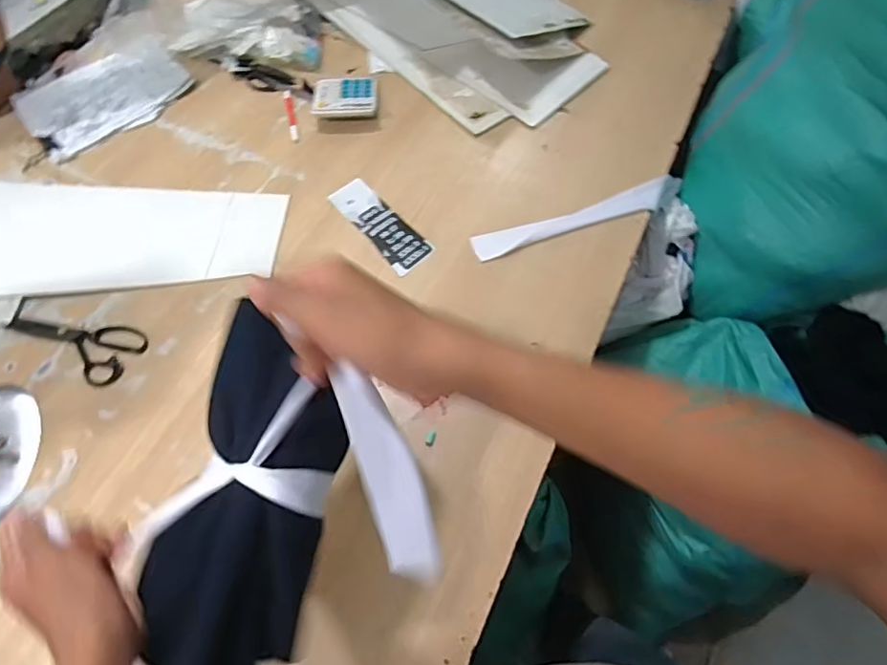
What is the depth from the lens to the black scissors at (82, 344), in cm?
80.1
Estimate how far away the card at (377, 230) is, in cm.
90.2
